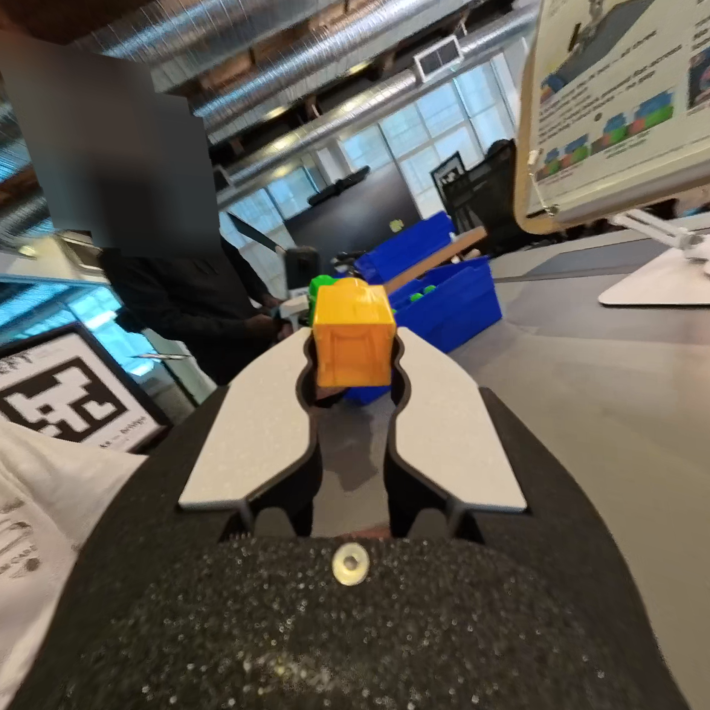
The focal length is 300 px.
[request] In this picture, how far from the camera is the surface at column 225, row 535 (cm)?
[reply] 5.8 cm.
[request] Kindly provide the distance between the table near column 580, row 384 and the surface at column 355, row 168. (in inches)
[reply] 212.9 in.
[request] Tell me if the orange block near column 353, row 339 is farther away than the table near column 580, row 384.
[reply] No.
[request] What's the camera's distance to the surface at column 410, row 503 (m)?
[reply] 0.072 m.
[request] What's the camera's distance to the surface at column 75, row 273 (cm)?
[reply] 354.4 cm.
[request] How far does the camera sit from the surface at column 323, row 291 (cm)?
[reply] 12.9 cm.
